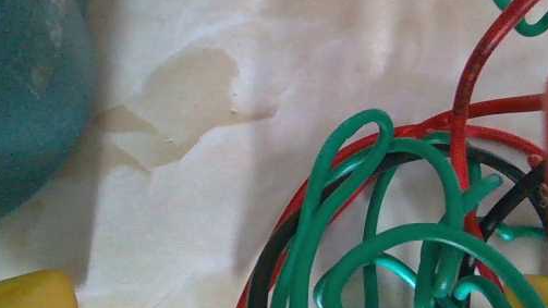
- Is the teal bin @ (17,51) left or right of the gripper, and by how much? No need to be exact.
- left: 4 cm
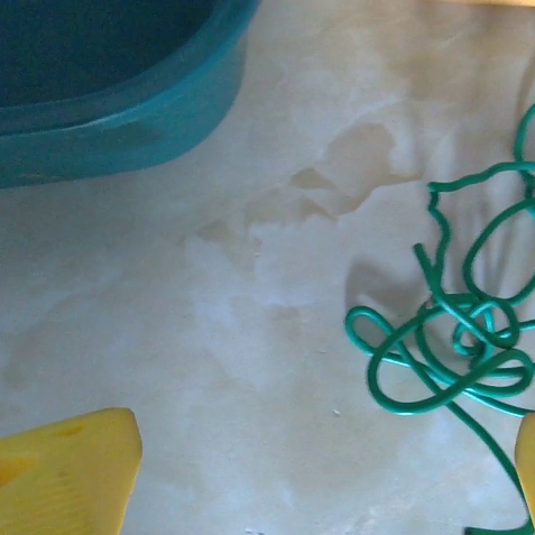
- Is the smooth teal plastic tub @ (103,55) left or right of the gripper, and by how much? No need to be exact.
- left: 7 cm
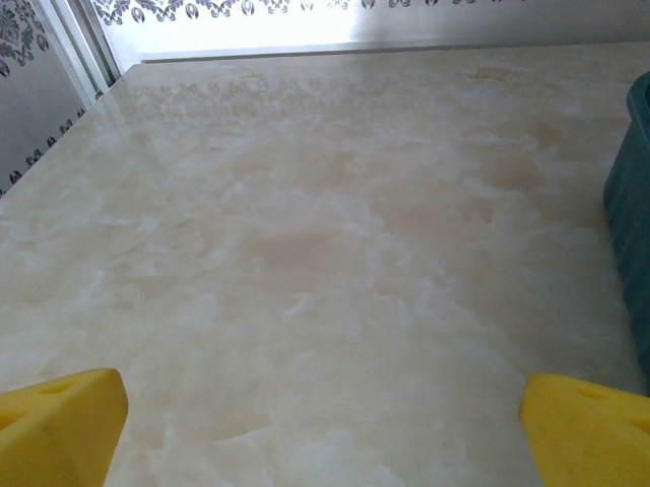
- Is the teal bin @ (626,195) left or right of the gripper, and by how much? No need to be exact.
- right: 14 cm
